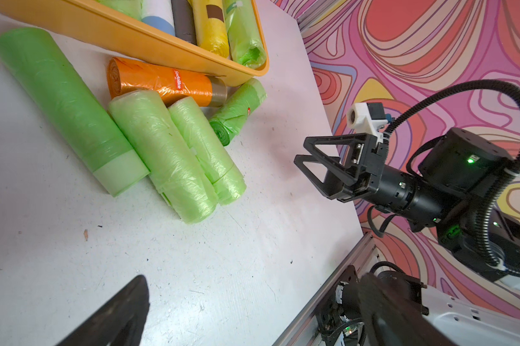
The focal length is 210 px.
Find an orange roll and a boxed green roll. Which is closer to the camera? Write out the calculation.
Orange roll: pixel (131, 75), depth ≈ 22.2 cm
Boxed green roll: pixel (221, 171), depth ≈ 26.9 cm
Comparison: 22.2 < 26.9
Closer: orange roll
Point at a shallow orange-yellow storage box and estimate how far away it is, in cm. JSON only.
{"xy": [42, 3], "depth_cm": 17.9}
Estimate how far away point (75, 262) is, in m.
0.186
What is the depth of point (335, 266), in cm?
48.6
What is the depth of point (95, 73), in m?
0.238
